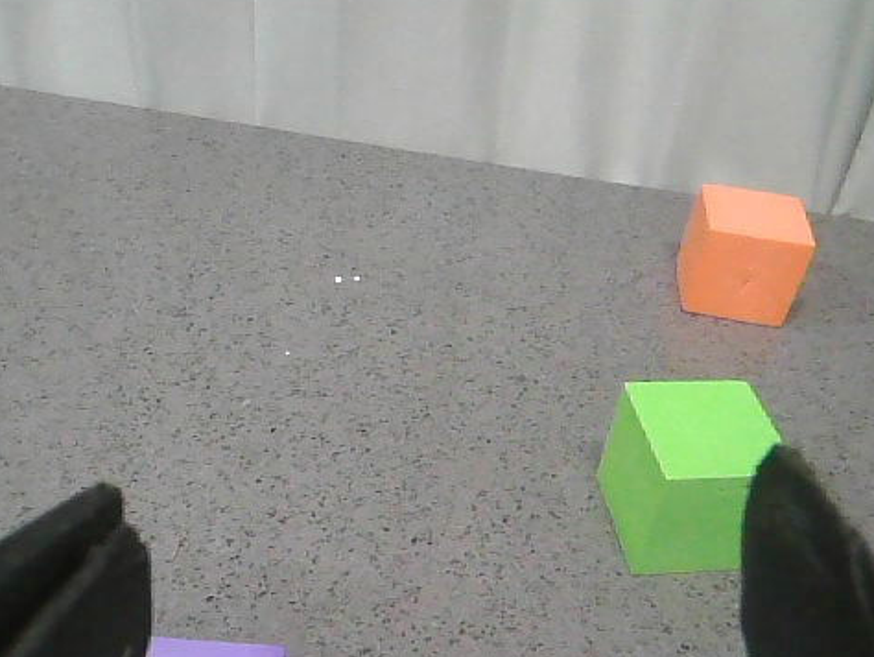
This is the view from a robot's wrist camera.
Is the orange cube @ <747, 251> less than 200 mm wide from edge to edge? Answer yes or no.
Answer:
yes
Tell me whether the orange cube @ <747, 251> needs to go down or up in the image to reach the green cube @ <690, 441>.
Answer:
down
